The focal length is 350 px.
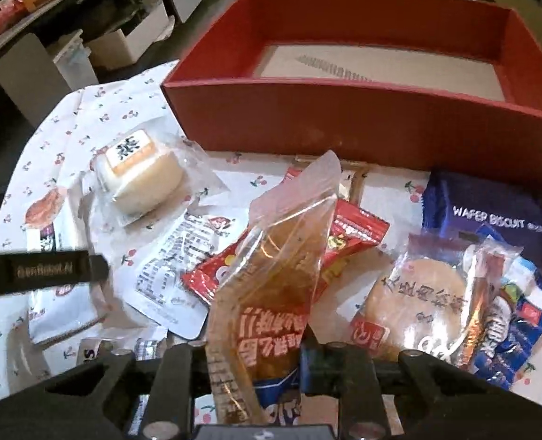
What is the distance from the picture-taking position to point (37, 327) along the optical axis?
0.677 feet

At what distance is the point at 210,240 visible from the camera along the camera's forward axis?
0.738ft

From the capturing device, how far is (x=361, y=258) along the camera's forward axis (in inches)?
7.94

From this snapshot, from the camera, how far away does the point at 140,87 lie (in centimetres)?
36.5

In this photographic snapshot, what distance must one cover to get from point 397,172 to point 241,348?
18.5cm

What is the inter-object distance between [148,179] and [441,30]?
31.0cm

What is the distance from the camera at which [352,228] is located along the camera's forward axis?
184mm

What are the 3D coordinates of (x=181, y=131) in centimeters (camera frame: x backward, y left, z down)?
(-30.5, 8.1, -8.2)

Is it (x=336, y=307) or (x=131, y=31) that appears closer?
(x=336, y=307)

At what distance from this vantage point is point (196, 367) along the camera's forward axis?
8.5 centimetres

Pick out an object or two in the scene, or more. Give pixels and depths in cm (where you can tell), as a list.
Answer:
- wrapped bun (141, 174): 22.0 cm
- upright clear orange snack pouch (278, 268)
- red box (373, 126): 21.2 cm
- white noodle packet (50, 229): 23.7 cm

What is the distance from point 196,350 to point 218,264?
11.2 centimetres

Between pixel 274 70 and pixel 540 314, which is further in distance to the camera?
pixel 274 70

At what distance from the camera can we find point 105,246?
0.244 metres

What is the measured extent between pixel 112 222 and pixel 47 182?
124mm

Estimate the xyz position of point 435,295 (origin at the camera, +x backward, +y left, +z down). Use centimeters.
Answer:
(-14.7, -7.6, 3.4)

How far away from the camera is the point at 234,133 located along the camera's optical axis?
25.6cm
